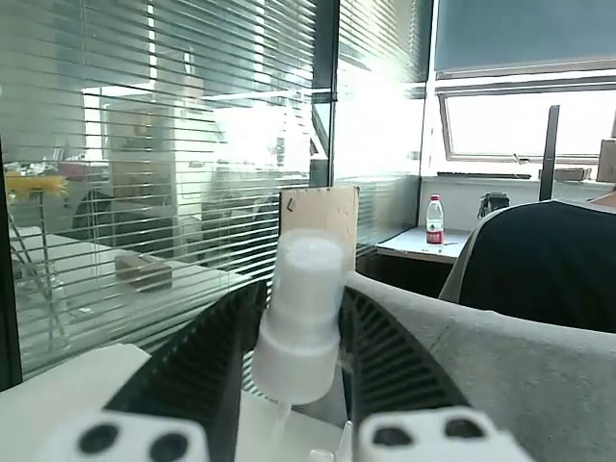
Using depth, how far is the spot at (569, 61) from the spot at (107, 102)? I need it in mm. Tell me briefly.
The distance of the spot at (569, 61) from the spot at (107, 102) is about 1746 mm.

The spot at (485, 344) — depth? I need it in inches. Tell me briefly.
The distance between the lens and the spot at (485, 344) is 18.5 in.

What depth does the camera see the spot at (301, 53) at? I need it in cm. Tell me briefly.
Measured from the camera, the spot at (301, 53) is 122.1 cm away.

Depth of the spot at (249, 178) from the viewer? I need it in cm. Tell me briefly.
Looking through the camera, the spot at (249, 178) is about 110.9 cm away.

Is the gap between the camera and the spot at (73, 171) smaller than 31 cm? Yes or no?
no

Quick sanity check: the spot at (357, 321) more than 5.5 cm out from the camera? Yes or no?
yes

